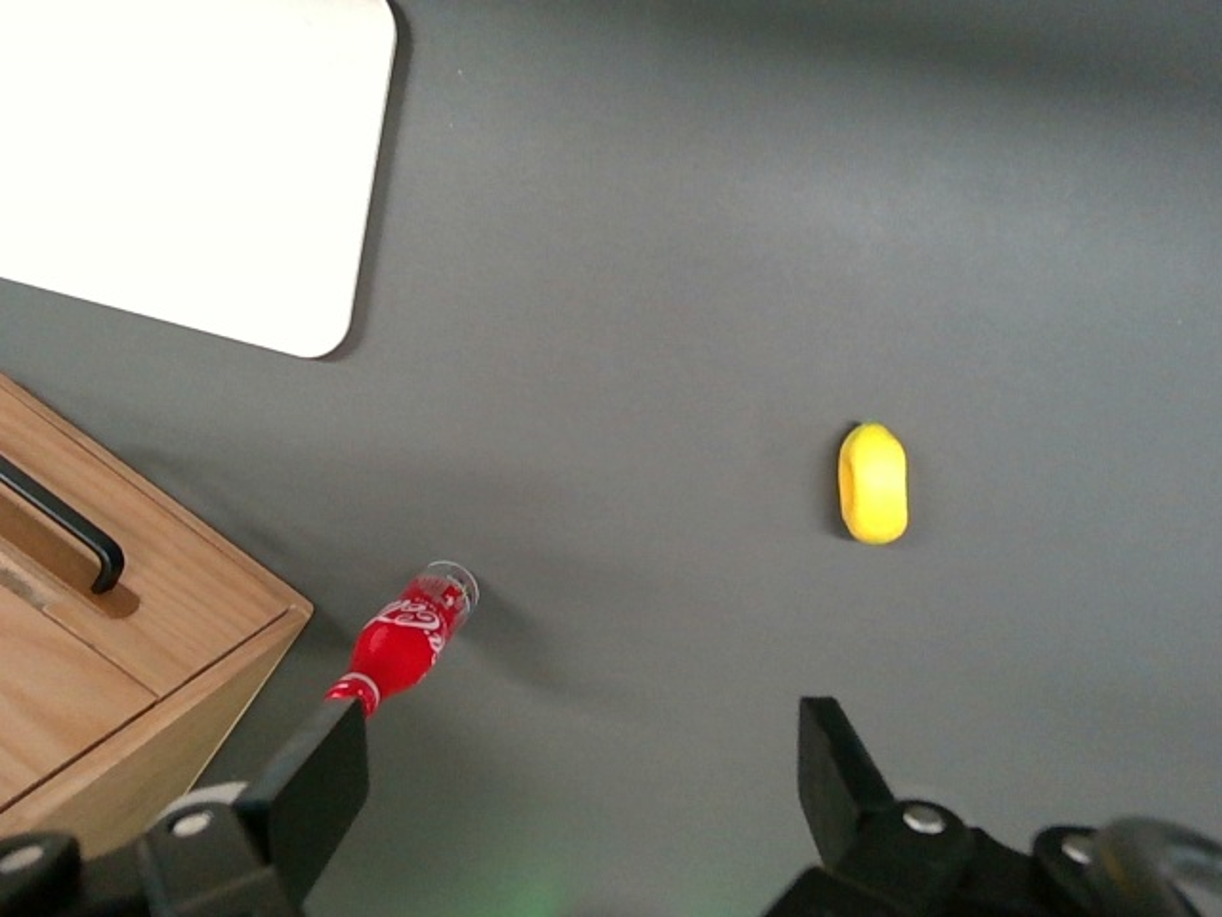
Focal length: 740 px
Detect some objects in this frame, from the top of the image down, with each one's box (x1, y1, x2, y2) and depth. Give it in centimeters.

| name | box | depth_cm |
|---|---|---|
| white board | [0, 0, 395, 357] | 53.8 |
| wooden drawer box | [0, 376, 311, 856] | 42.3 |
| yellow oval object | [838, 422, 909, 544] | 49.6 |
| red soda bottle | [327, 562, 477, 716] | 47.2 |

